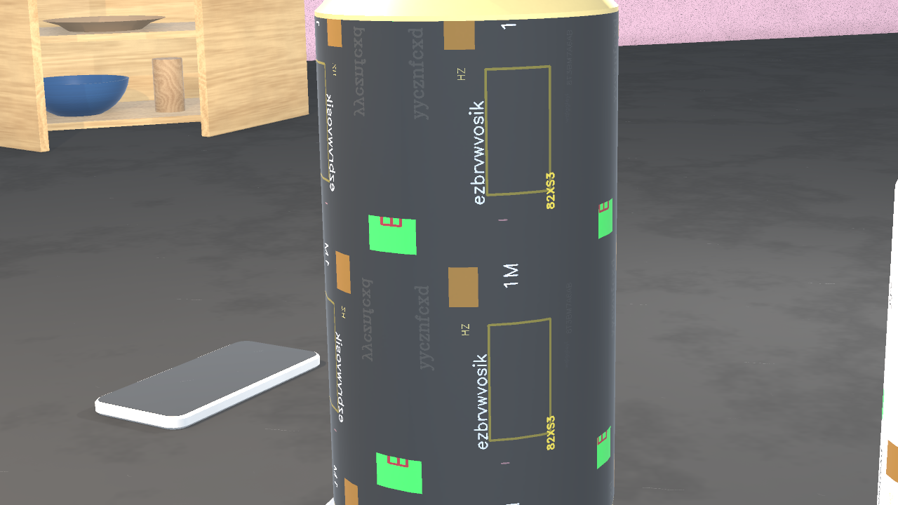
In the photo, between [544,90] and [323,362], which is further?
[323,362]

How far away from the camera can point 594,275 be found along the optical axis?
288 mm

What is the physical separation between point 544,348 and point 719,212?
114.6cm

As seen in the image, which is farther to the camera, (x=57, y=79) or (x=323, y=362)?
(x=57, y=79)

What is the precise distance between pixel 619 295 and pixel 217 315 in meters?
0.317

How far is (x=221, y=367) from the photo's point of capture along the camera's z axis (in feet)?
2.904

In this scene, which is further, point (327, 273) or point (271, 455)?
point (271, 455)

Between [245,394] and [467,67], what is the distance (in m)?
0.606

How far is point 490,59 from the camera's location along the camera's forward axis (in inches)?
10.43

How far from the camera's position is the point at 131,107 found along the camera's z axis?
2.323m

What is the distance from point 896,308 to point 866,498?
0.702ft

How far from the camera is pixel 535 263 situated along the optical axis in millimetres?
277

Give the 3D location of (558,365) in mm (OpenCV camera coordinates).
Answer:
(23, 24, 284)

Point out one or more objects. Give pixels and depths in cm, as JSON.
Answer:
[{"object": "phone", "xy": [206, 384], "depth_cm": 85.2}]

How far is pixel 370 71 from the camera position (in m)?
0.272

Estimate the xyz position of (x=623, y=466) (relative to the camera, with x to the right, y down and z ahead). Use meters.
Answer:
(0.094, 0.116, 0.728)

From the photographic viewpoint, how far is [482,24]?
263 mm

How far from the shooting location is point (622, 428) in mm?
785
